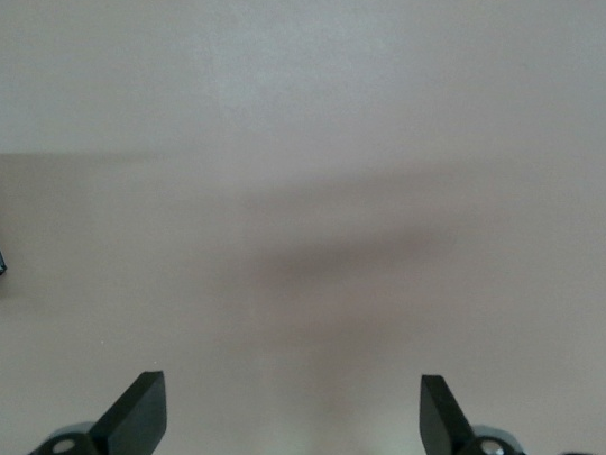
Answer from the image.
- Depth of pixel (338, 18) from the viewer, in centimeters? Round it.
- 49 centimeters
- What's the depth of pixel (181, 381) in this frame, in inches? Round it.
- 25 inches
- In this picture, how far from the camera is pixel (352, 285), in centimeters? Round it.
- 59 centimeters
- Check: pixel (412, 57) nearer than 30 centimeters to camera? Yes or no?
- no
